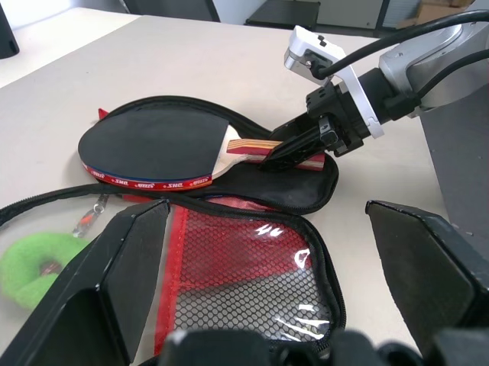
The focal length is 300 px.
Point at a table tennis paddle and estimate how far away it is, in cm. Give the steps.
Position in the image: (172, 149)
Edges: (78, 149), (271, 149)
Size in pixels = 271 - 78 = 193 px
Physical size ≈ 20.7 cm
Depth = focal length * physical size / size in pixels = 300 * 20.7 / 193 = 32.2 cm
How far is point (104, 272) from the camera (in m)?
0.060
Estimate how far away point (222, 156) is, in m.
0.309
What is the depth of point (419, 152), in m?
0.340
